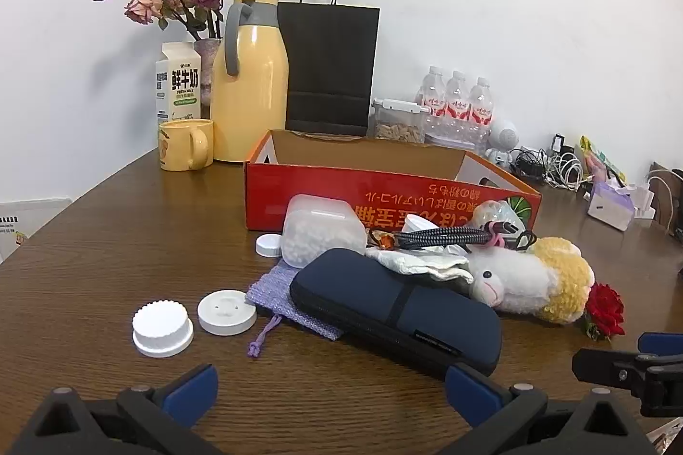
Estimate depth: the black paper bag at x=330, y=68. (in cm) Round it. Approx. 64 cm
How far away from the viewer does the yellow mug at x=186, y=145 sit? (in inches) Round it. Approx. 20 in
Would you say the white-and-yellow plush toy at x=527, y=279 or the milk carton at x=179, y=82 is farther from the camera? The milk carton
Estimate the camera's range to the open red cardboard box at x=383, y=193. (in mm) Approx. 348 mm
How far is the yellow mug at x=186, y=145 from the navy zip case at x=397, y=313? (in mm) Approx. 468 mm
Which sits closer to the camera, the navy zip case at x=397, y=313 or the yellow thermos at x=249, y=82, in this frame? The navy zip case
